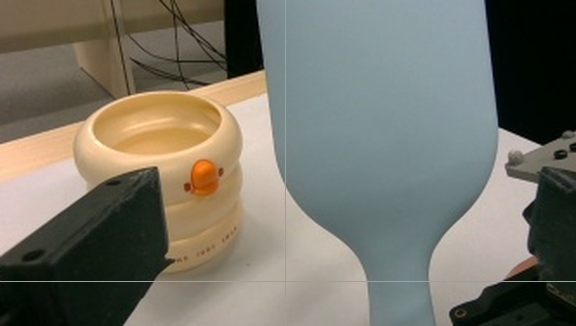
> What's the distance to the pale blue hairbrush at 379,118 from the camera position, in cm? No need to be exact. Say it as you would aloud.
Eleven centimetres.
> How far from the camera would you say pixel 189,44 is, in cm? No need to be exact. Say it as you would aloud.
Two hundred thirty-one centimetres.
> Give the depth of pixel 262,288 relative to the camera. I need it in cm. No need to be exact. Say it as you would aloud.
Twenty-seven centimetres.
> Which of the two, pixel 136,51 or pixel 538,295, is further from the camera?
Pixel 136,51.
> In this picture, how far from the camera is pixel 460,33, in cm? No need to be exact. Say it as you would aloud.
Ten centimetres.
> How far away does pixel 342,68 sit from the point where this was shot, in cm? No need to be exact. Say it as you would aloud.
Eleven centimetres.
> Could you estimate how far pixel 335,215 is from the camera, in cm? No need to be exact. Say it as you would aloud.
Twelve centimetres.
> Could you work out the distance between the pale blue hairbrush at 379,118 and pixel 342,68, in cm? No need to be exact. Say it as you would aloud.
Two centimetres.
